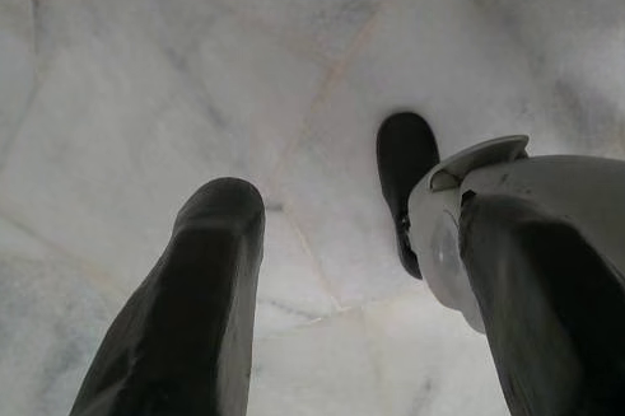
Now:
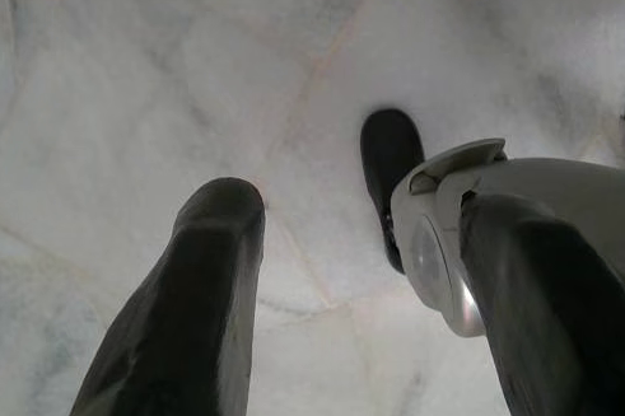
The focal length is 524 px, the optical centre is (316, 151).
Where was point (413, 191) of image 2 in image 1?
[434, 188]
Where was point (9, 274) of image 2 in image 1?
[22, 269]
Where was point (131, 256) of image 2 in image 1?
[144, 254]
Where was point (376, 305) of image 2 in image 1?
[388, 310]
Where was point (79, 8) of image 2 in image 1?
[100, 6]
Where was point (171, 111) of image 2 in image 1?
[188, 110]
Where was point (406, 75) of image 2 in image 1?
[423, 79]
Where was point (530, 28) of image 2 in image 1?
[548, 34]
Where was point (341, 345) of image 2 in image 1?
[352, 349]
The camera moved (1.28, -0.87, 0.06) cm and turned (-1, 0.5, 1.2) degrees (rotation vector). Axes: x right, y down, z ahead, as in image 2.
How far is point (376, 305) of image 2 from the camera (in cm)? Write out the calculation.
Match in image 1: (388, 310)
Lens distortion: small
Without the rotation = (388, 310) rotated by (1, -0.5, -1.2) degrees = (386, 298)
Shift in x = 386 - 376 = 10 px
Pixels from centre = 386 - 316 = 70 px
Depth = (focal length * move right - pixels from centre * move ahead) / shift = (524 * 1.28 - 70 * 0.06) / 10 = (670.72 - 4.2) / 10 = 666.52 / 10 = 66.7 cm
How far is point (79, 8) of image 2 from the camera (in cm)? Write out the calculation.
Match in image 1: (100, 6)
Lens distortion: small
Without the rotation = (100, 6) rotated by (1, -0.5, -1.2) degrees = (90, 0)
Shift in x = 90 - 79 = 11 px
Pixels from centre = 90 - 316 = -226 px
Depth = (focal length * move right - pixels from centre * move ahead) / shift = (524 * 1.28 - (-226) * 0.06) / 11 = (670.72 - (-13.56)) / 11 = 684.28 / 11 = 62.2 cm
